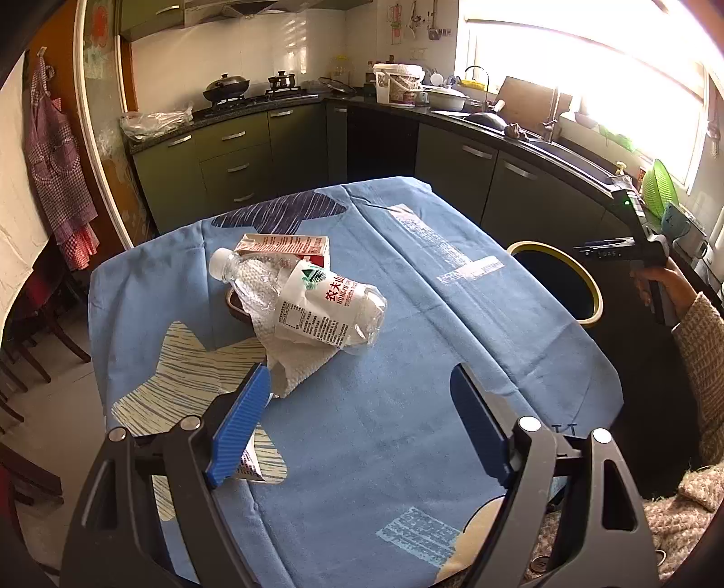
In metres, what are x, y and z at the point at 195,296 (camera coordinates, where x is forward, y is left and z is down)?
(0.323, 0.217, -0.001)

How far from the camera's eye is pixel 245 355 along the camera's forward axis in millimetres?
269

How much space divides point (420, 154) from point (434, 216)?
78.9 centimetres

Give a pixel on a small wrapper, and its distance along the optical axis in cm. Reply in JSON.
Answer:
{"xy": [249, 466], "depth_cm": 16.7}

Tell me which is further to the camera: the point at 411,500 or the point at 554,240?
the point at 554,240

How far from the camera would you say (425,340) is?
286 millimetres

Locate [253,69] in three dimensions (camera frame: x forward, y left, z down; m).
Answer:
(1.463, 0.799, -1.715)

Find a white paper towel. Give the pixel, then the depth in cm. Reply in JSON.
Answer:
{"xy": [294, 362], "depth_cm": 24.5}

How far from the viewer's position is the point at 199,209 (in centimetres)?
152.1

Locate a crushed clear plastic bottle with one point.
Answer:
(308, 299)

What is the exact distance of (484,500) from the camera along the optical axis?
0.554 ft

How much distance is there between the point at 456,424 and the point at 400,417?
0.170 feet

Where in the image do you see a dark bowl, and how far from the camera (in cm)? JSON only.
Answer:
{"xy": [238, 308], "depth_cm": 25.5}

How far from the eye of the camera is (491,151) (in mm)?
779

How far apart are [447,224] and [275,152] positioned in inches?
60.72

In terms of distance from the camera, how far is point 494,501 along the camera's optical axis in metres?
0.166

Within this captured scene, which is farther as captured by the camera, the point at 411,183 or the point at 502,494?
the point at 411,183

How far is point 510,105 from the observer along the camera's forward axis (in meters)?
0.996

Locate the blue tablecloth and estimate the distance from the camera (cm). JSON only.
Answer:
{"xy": [407, 362], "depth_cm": 26.7}

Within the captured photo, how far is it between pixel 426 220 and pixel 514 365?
28.5 cm

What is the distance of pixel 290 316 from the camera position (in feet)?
0.761

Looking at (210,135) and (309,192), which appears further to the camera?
(210,135)
